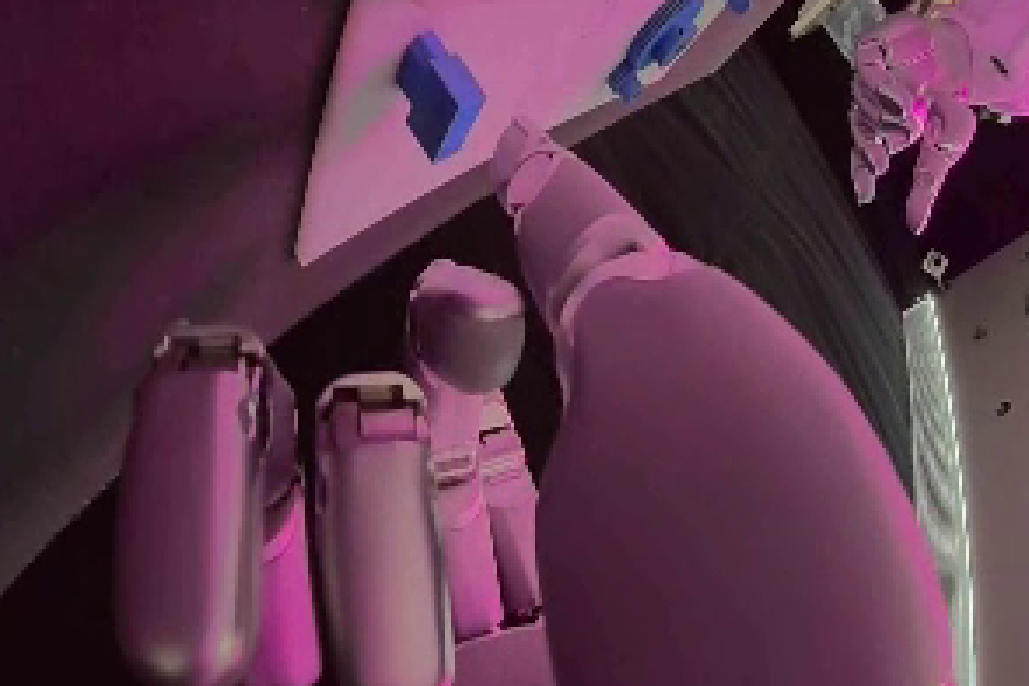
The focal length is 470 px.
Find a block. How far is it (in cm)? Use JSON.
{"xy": [439, 92], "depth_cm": 12.1}
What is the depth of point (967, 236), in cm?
237.3
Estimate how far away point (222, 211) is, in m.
0.11
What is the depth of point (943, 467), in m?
1.75
